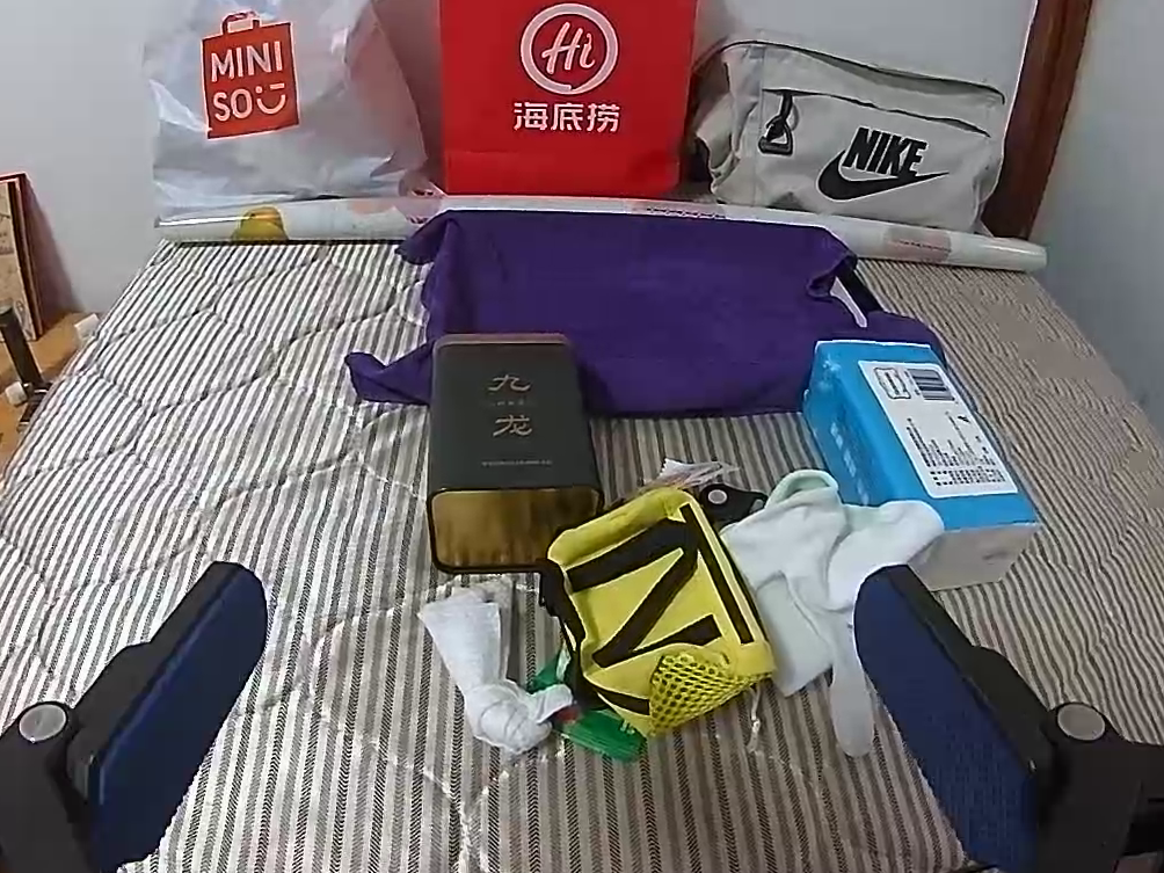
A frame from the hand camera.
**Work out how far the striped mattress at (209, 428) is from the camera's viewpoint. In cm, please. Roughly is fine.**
About 41 cm

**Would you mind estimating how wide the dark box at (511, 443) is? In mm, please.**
About 76 mm

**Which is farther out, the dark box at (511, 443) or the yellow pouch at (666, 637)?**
The dark box

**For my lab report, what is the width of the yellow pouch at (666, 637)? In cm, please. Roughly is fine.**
About 8 cm

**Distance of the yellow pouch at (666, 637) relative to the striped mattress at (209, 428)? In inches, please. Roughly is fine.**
About 12 in

